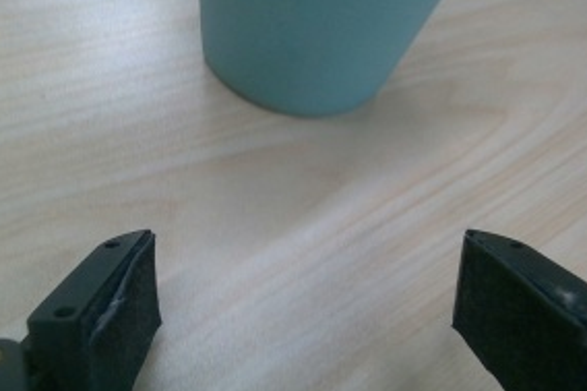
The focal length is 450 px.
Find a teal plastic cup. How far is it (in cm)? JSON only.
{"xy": [317, 44], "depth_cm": 12.4}
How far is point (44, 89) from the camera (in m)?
0.138
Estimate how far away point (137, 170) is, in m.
0.130
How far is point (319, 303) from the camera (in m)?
0.121
